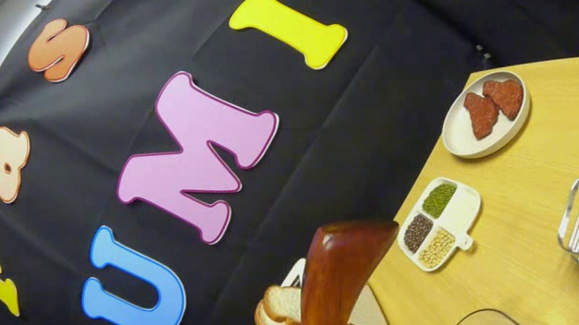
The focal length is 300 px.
Checking: how far is the surface at 388,267 from my camera right now in inches? Roughly is fine. Leave out the unit.
20
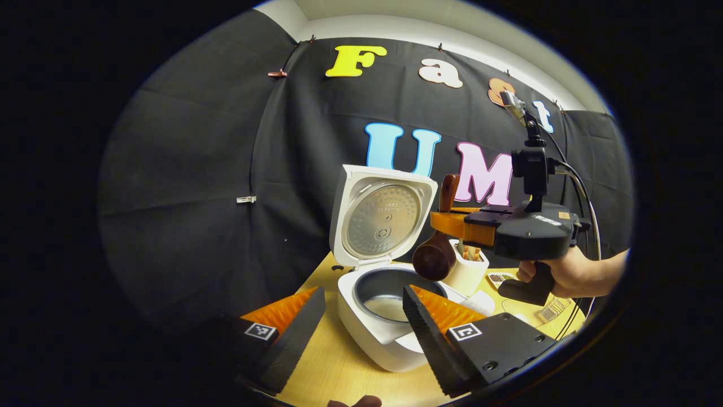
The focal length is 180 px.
Checking: how far is the surface at 395,96 from my camera right now in inches? Roughly is fine. Leave out the unit.
27
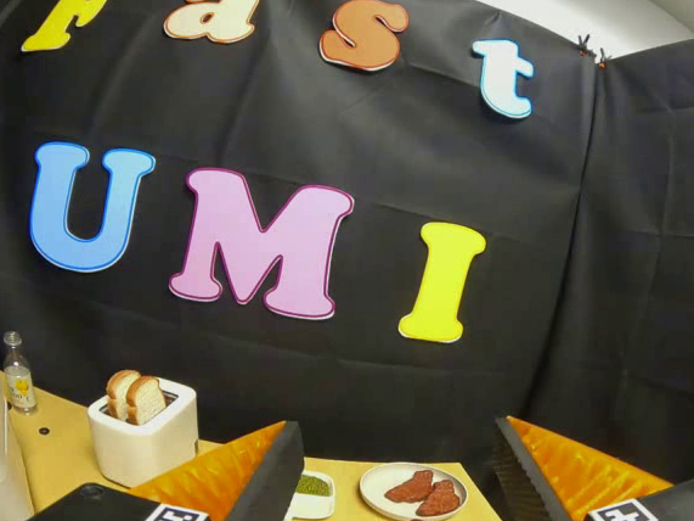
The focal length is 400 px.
Checking: how far is the surface at 136,392 from my camera right now in inches? Roughly is fine. Leave out the unit.
20
